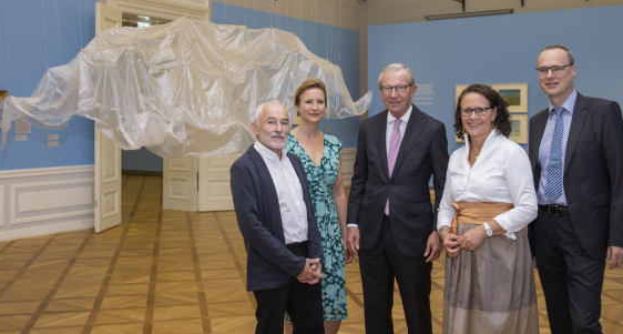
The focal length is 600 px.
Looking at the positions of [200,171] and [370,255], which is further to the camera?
[200,171]

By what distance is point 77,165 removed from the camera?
732 centimetres

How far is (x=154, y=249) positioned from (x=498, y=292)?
4.77 meters

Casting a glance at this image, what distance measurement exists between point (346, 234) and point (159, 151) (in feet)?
6.70

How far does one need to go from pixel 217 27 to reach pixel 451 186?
292cm

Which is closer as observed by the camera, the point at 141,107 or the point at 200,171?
the point at 141,107

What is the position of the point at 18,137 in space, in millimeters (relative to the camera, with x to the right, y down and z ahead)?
(-3266, -334, 6748)

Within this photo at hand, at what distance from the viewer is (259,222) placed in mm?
2303

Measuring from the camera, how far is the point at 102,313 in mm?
4147

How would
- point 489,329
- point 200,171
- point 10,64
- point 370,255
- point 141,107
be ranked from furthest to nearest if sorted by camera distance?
point 200,171
point 10,64
point 141,107
point 370,255
point 489,329

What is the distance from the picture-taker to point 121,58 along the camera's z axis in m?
4.54

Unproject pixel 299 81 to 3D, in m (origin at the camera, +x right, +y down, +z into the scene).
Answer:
(-0.09, -0.70, 4.91)

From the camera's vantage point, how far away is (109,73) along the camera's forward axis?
4.49 meters

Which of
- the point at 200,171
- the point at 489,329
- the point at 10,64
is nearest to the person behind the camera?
the point at 489,329

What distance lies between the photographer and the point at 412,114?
2727 millimetres

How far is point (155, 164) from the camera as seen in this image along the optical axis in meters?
14.3

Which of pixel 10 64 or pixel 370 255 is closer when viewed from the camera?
pixel 370 255

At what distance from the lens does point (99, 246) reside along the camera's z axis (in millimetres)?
6462

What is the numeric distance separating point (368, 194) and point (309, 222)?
0.43m

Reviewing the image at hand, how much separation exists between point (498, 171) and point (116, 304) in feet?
10.2

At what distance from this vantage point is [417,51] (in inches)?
433

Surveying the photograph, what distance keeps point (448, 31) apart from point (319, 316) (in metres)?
9.02

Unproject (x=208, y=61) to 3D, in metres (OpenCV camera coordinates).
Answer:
(-0.78, -0.81, 4.61)
